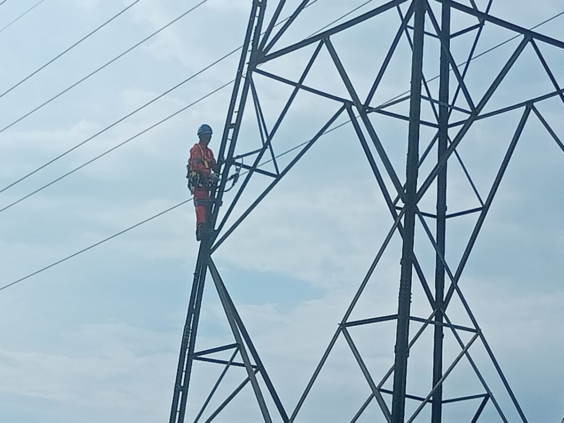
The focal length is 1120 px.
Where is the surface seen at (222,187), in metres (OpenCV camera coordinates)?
(-1.02, -0.41, 19.12)

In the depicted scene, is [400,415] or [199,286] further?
[199,286]

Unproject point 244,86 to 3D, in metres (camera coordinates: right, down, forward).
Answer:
(-0.63, -2.09, 18.75)

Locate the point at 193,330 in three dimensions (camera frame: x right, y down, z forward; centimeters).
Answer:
(-151, 203, 1908)

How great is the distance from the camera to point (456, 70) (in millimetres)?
17125

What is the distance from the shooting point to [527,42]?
1728cm

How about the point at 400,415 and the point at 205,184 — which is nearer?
the point at 400,415

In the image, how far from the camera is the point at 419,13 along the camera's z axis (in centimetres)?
1589

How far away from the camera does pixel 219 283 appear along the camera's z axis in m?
18.6

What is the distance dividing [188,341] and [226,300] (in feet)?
3.87

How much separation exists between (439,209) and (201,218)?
407 cm

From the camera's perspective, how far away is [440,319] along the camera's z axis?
18281 mm

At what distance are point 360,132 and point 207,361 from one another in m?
4.86

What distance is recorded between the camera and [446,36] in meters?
19.3

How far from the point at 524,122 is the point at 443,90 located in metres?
2.10

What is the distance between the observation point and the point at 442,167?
17703 mm

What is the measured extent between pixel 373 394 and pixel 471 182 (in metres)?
4.90

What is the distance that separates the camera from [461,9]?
16.7 meters

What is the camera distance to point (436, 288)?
60.9 feet

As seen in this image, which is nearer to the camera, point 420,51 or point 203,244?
point 420,51

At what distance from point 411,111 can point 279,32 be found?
3.35 metres
